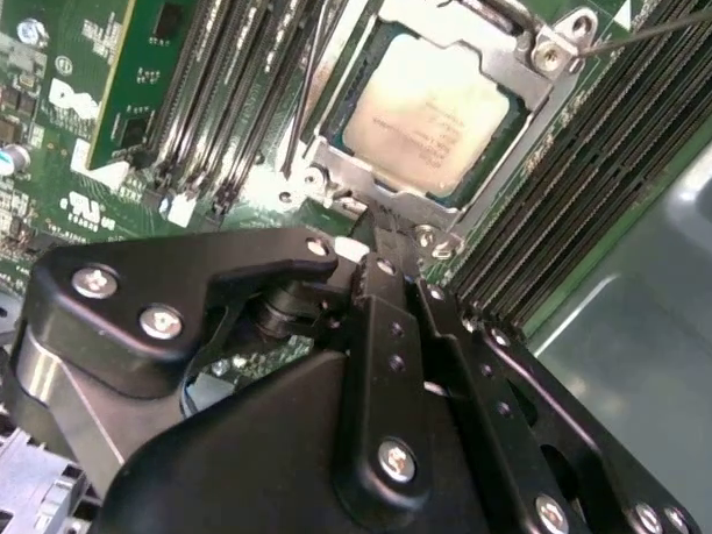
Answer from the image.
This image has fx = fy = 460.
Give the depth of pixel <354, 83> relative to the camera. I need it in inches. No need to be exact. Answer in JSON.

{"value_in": 6}

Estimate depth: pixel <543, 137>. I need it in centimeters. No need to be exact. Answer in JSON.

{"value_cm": 16}

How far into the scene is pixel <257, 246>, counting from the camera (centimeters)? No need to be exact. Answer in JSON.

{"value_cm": 10}

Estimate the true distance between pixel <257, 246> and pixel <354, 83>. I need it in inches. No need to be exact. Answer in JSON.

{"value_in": 3}

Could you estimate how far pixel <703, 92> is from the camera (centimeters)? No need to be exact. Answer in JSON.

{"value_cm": 15}

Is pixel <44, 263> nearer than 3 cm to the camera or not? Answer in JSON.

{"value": false}

